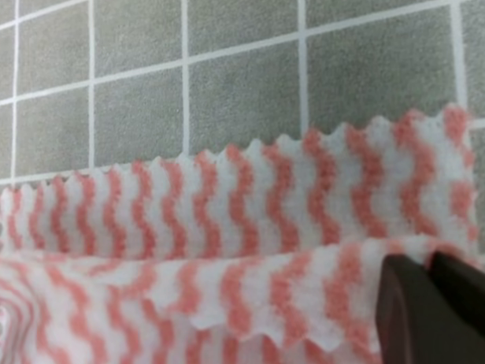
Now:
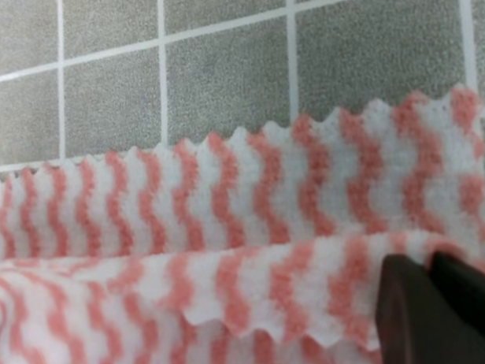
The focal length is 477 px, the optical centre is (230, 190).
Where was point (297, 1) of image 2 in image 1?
[308, 26]
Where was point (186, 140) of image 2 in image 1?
[206, 150]
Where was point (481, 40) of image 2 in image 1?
[470, 61]
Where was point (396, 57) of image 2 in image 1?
[396, 77]
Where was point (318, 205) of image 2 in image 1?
[326, 208]
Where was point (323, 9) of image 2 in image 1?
[331, 33]
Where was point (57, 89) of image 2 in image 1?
[87, 104]
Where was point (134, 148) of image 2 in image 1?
[158, 158]
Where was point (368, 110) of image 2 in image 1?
[370, 125]
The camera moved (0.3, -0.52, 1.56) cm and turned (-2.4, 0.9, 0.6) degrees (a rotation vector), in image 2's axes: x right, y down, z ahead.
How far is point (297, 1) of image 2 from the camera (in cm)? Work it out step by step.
In image 1: (308, 26)
Lens distortion: small
With the camera's turn undone = (308, 26) rotated by (2.4, -0.9, -0.6) degrees = (300, 3)
Parallax in x = 300 - 297 = 3 px, too small to triangulate
Depth ≈ 14.8 cm
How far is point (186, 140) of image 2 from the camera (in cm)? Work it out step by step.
In image 1: (206, 150)
Lens distortion: small
With the camera's turn undone = (206, 150) rotated by (2.4, -0.9, -0.6) degrees = (198, 130)
Parallax in x = 198 - 186 = 12 px
Pixels from centre = 198 - 230 = -32 px
Depth = (focal length · move right - pixels from centre · move ahead) / parallax = (477 · 0.3 - (-32) · 1.56) / 12 = (143.1 - (-49.92)) / 12 = 193.02 / 12 = 16.1 cm
